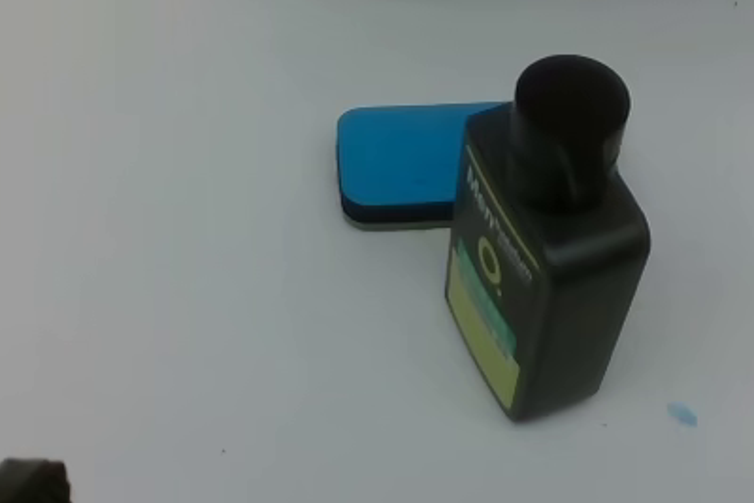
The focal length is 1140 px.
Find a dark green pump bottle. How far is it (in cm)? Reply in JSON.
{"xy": [549, 238], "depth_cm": 32.4}
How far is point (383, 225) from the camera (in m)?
0.45
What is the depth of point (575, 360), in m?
0.37
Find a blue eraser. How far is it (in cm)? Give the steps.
Position in the image: (398, 153)
Edges: (417, 106), (421, 225)
Apparent size = √((421 − 417)² + (225 − 106)²) = 119 px
Physical size ≈ 4.9 cm
Depth = focal length × physical size / apparent size = 1140 × 4.9 / 119 = 46.9 cm
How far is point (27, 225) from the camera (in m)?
0.44
